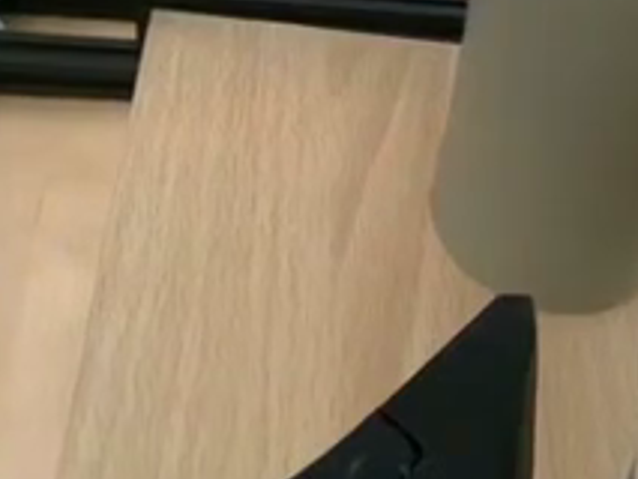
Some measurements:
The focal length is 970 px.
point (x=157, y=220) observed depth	9 inches
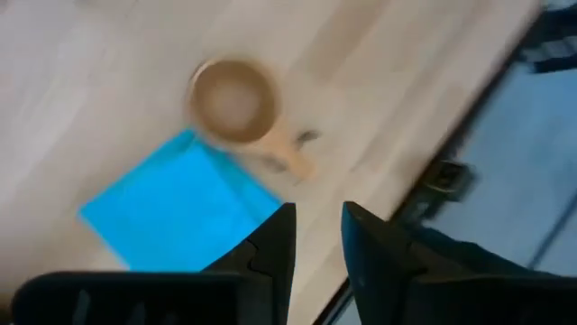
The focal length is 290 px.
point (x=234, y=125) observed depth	13 inches
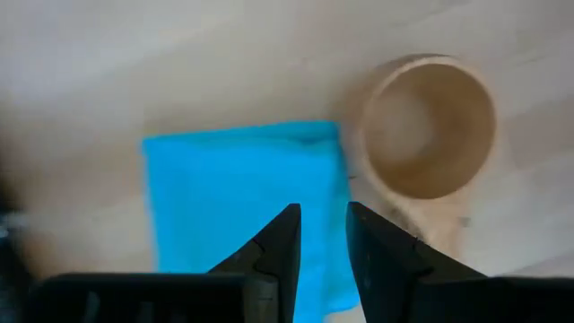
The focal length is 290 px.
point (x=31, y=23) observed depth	8 inches
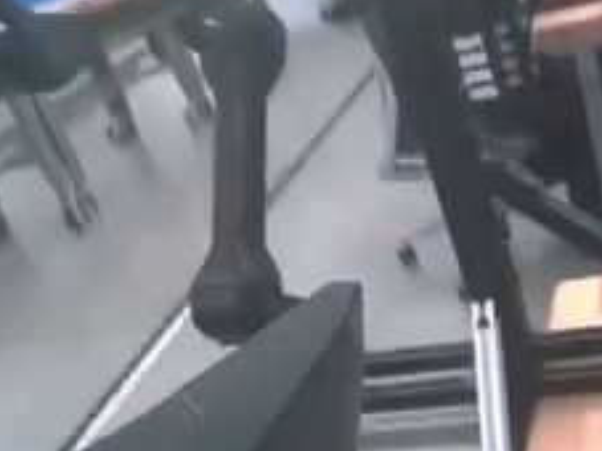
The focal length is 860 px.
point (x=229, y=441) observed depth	3 inches
